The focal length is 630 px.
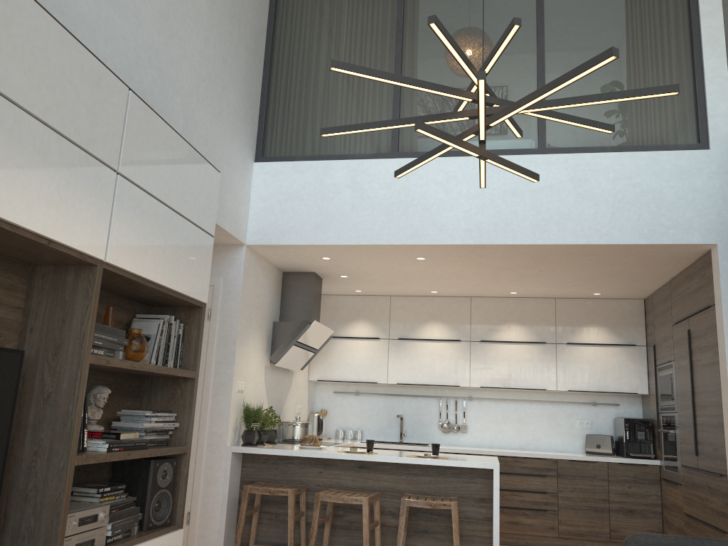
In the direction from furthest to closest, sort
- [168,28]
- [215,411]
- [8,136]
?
[215,411] > [168,28] > [8,136]

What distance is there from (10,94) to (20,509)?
1.53 m

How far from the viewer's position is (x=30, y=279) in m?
2.62

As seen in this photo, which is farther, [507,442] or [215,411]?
[507,442]

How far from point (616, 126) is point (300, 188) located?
245 cm

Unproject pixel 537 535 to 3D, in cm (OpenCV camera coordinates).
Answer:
(161, 244, 585)

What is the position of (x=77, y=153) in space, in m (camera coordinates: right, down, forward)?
(-1.09, -0.46, 2.41)

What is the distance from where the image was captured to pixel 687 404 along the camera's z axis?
196 inches

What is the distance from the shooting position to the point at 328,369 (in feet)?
22.3

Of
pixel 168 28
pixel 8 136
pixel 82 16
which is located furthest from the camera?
pixel 168 28

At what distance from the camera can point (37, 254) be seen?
2.42m

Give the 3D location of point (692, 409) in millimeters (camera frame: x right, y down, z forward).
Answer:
(2513, 1043, 4829)

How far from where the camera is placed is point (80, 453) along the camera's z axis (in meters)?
2.55

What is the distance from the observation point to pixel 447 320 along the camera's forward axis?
21.9 feet

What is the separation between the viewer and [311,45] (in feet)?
17.6

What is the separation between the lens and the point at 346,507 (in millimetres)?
4641

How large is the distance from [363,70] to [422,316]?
490cm

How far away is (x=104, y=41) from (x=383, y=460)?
3146 mm

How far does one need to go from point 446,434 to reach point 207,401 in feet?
9.64

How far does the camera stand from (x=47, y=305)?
257cm

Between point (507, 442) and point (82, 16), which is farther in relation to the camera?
point (507, 442)

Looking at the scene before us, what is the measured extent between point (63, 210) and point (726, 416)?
414 cm

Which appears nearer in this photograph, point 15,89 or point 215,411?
point 15,89
